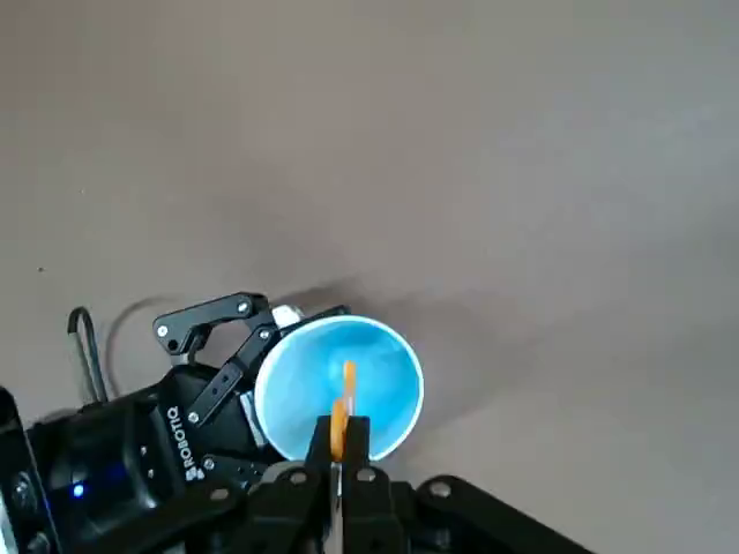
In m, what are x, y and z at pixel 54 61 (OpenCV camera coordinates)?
(-0.256, -0.176, 0.359)

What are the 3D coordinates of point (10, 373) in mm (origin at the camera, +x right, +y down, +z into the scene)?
(-286, 75, 353)

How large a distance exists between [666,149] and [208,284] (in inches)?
12.13

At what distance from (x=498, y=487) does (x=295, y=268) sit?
191mm

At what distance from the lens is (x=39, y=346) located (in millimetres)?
348

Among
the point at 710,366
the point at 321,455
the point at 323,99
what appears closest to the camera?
the point at 321,455

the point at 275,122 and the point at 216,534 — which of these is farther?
the point at 275,122

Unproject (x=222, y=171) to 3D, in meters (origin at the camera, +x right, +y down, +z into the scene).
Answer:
(-0.108, -0.078, 0.323)

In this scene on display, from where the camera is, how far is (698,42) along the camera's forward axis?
261mm

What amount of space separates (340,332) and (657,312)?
0.608 ft

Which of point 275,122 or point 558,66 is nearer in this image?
point 558,66

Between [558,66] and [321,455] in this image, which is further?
[558,66]

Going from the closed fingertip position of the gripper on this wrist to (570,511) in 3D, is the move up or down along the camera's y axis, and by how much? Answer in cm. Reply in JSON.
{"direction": "down", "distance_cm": 8.4}

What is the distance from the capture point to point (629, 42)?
269 mm

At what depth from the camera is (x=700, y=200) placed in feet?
0.842

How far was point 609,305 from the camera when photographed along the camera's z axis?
264 mm

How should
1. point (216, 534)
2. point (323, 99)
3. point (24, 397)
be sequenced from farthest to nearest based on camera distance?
point (24, 397), point (323, 99), point (216, 534)

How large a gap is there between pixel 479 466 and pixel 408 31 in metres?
0.287

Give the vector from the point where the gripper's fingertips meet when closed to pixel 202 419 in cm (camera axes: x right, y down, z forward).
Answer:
(-7.9, 1.9, 7.6)

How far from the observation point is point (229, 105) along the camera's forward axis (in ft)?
1.063

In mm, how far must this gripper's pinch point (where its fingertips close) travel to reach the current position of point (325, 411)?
91

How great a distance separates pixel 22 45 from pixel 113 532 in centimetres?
43.7

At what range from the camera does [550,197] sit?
27.4 cm

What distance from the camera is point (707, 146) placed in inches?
10.13

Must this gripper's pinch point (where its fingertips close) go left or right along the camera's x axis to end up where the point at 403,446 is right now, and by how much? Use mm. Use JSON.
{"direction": "right", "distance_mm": 29}

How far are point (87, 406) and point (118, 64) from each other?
0.853ft

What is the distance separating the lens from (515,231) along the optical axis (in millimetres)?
278
